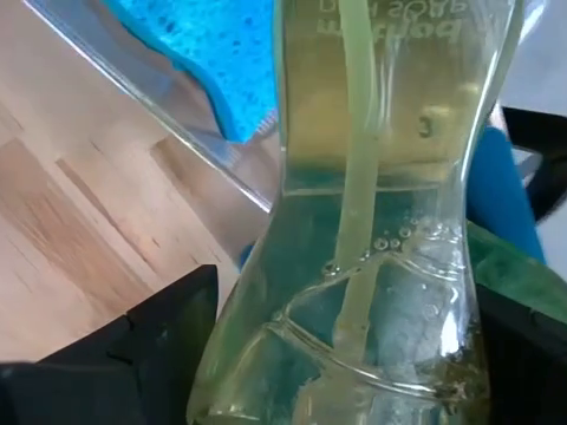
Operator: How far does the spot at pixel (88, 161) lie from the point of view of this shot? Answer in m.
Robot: ~0.224 metres
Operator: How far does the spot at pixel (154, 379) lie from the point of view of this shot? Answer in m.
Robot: ~0.065 metres
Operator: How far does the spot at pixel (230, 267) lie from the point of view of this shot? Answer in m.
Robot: ~0.276 metres
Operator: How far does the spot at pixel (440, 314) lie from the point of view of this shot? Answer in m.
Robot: ~0.073 metres
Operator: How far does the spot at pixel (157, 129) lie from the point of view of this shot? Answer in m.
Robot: ~0.228 metres
